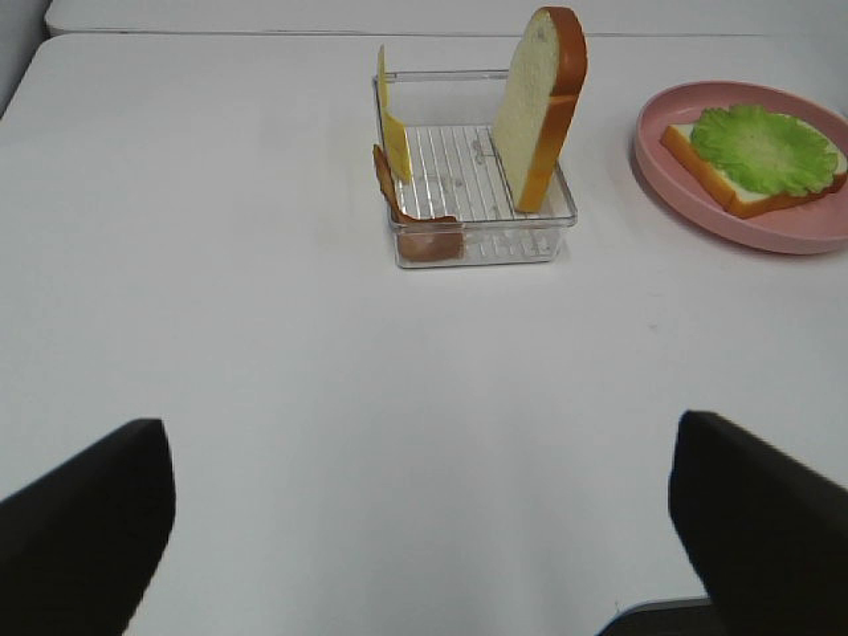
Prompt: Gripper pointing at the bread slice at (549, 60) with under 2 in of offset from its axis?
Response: Nope.

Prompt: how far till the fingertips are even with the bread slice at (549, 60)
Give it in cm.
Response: The bread slice at (549, 60) is 38.2 cm ahead.

